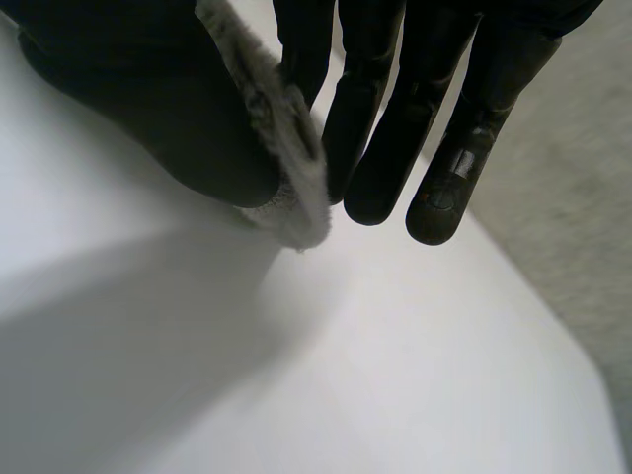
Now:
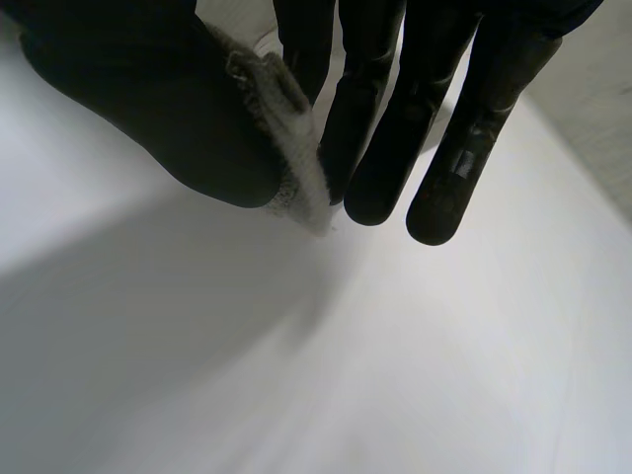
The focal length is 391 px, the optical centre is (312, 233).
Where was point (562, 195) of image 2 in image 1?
[517, 315]
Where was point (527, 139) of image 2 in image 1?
[479, 257]
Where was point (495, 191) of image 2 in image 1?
[456, 319]
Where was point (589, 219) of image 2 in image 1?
[544, 340]
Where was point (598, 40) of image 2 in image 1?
[533, 170]
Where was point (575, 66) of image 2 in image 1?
[515, 190]
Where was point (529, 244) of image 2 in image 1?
[495, 379]
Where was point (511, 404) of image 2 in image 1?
out of view
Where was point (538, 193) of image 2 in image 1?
[496, 315]
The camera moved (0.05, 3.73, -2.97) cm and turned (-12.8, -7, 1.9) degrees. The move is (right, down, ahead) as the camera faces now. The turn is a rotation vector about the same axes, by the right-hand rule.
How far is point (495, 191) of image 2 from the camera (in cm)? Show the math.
In image 1: (456, 319)
Lens distortion: small
With the camera's turn undone = (456, 319) rotated by (12.8, 7, -1.9) degrees = (511, 227)
Parallax in y = 227 − 191 = 36 px
Pixels from centre = 227 − 233 = -6 px
Depth = (focal length × move down − pixels from centre × move ahead) / parallax = (391 × 3.73 − (-6) × (-2.97)) / 36 = (1458.43 − 17.82) / 36 = 1440.61 / 36 = 40.0 cm
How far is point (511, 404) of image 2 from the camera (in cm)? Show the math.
In image 1: out of view, so can't triangulate
Depth by eye ≈ 28.1 cm
